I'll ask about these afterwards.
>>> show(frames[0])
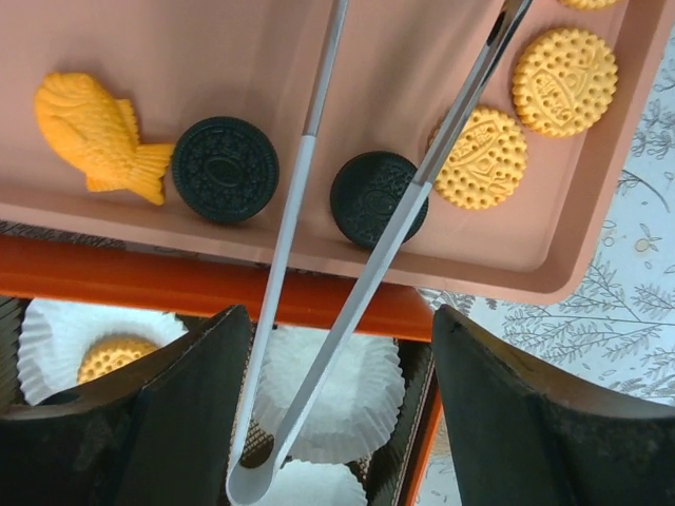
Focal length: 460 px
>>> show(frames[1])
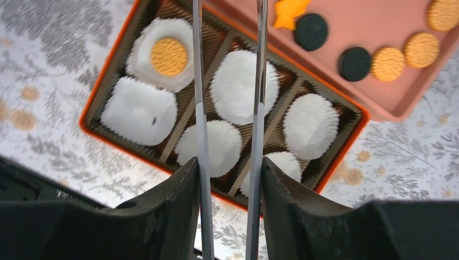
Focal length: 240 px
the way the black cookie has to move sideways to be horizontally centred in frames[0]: right.
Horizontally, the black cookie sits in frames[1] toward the right.
